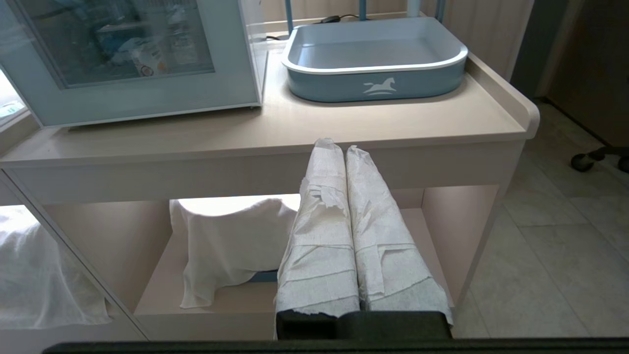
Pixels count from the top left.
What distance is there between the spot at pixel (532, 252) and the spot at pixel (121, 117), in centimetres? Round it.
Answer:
155 cm
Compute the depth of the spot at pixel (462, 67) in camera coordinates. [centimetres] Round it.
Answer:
56 cm
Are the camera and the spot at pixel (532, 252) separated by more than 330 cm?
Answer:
Nope
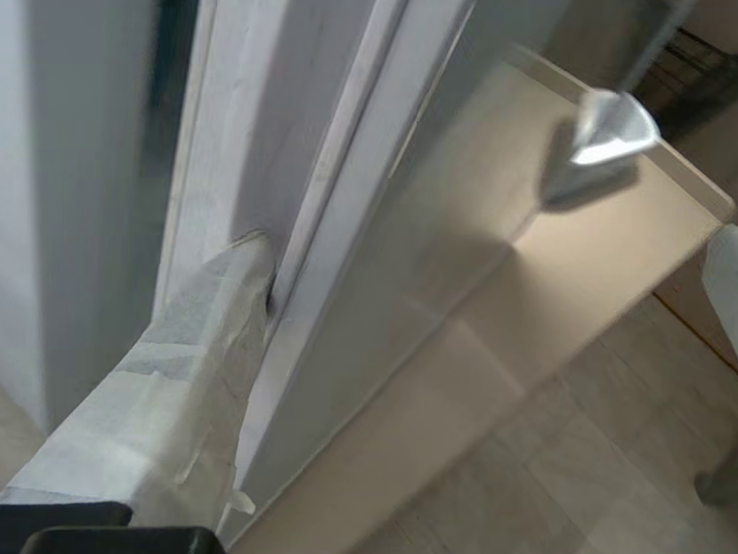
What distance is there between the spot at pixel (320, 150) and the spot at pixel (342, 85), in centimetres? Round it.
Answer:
2 cm
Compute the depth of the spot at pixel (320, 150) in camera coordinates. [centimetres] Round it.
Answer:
15 cm
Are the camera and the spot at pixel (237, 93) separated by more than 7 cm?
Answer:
Yep
